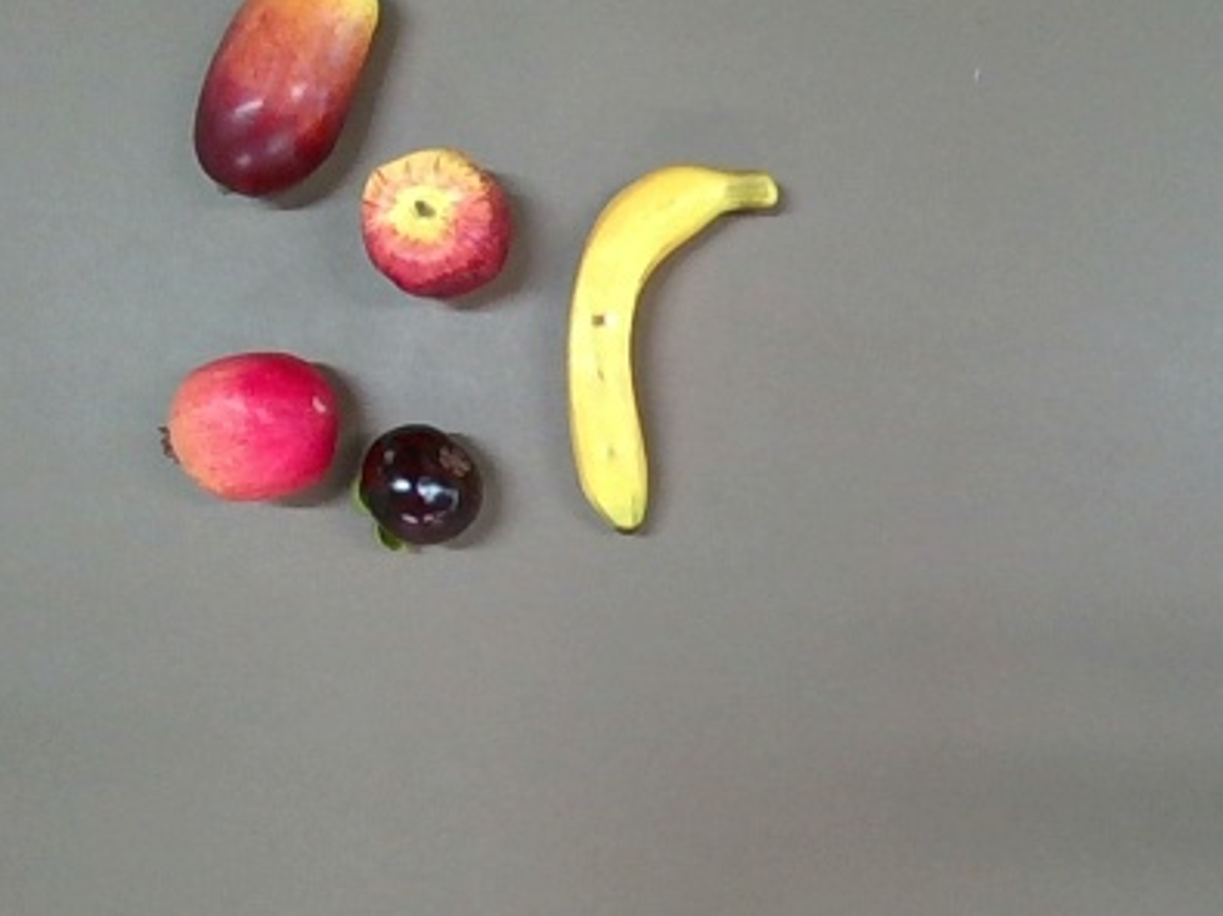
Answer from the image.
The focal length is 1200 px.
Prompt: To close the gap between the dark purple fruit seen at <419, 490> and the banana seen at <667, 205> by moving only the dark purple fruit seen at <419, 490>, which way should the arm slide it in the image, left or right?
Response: Right.

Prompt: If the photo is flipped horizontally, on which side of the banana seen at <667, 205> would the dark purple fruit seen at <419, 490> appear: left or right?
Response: Right.

